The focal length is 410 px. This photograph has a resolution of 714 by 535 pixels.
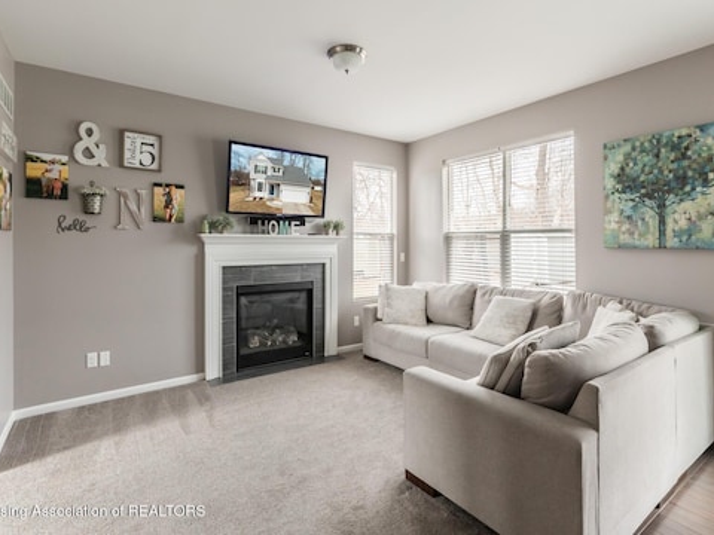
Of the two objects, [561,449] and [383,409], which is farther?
[383,409]

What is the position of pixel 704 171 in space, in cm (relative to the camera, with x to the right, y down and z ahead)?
(244, -67, 285)

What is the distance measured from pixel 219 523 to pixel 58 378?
2.23m

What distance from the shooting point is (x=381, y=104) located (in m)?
4.03

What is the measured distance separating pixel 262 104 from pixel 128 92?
1165 millimetres

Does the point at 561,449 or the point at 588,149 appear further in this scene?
the point at 588,149

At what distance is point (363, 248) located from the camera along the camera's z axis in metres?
5.18

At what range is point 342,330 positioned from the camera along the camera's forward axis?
500cm

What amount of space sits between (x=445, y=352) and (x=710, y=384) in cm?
180

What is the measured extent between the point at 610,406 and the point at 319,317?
3429 millimetres

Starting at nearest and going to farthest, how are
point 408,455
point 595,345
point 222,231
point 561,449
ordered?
point 561,449
point 595,345
point 408,455
point 222,231

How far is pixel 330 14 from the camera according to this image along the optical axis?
246 centimetres

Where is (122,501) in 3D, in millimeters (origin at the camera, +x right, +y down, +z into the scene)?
(-1227, 1228, 2127)

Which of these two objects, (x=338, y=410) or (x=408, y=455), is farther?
(x=338, y=410)

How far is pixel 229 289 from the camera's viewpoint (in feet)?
13.4

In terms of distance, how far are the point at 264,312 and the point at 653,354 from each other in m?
3.50

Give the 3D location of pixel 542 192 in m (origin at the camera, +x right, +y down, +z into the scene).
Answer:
(1.83, -0.74, 4.00)

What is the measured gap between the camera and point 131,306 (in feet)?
11.8

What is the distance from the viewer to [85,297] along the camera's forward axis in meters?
3.38

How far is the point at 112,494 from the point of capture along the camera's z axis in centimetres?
219

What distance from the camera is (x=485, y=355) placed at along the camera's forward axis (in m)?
3.32

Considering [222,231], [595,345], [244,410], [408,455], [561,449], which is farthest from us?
[222,231]

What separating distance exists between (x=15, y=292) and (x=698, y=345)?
4721mm
